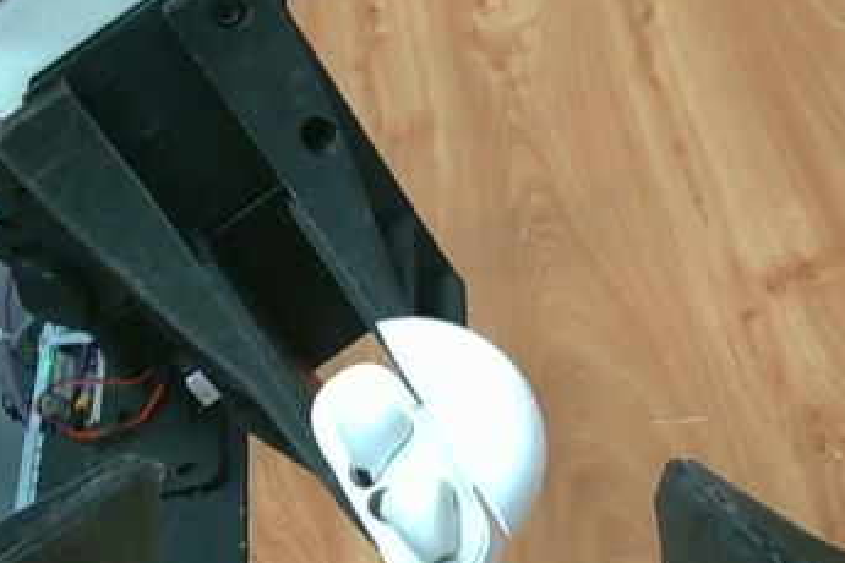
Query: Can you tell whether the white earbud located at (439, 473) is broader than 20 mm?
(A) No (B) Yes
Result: (B) Yes
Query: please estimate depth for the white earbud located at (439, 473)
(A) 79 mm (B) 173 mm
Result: (B) 173 mm
